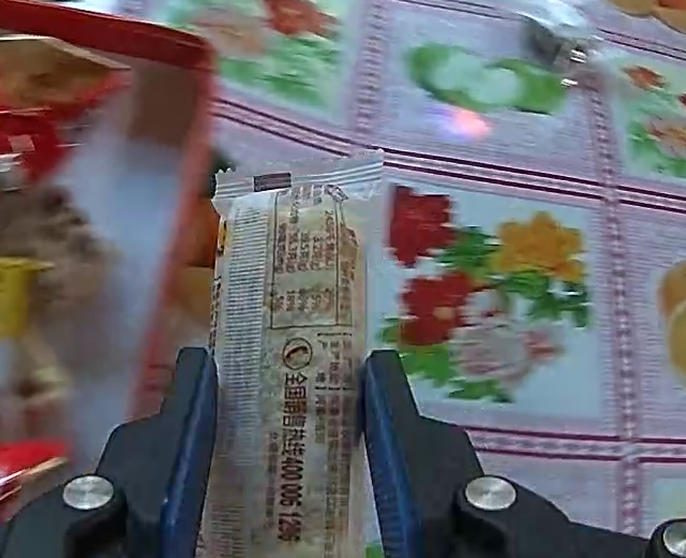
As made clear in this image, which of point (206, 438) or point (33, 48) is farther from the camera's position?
point (33, 48)

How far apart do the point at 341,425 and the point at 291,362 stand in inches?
0.59

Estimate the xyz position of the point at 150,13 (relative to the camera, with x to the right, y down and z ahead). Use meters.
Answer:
(-0.091, -0.125, 0.285)

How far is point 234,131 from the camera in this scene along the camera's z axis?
27.4 centimetres

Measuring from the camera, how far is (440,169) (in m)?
0.291

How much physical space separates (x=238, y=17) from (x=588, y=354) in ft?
0.735

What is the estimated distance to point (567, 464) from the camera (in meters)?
0.229

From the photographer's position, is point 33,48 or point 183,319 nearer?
point 33,48

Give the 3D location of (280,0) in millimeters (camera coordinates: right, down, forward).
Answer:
(-31, -142, 317)

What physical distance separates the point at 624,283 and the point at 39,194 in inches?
9.32

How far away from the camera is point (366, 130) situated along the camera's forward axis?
0.296 m

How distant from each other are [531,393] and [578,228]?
3.25 inches

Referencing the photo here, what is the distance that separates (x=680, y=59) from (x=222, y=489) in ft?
1.208

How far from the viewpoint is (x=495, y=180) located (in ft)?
0.953

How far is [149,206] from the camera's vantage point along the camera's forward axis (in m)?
0.235

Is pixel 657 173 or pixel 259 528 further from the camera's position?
pixel 657 173

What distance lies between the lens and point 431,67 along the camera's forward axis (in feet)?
1.062

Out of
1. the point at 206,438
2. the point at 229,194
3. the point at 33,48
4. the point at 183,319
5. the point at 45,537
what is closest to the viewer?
the point at 45,537

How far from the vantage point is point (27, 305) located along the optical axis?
18.5 cm

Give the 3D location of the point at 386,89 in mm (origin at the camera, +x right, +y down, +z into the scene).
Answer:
(22, -91, 311)

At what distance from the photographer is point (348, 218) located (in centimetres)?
13.3

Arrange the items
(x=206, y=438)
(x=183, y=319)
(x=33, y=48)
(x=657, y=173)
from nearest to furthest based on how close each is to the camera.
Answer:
(x=206, y=438) < (x=33, y=48) < (x=183, y=319) < (x=657, y=173)

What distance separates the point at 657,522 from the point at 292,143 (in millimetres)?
217
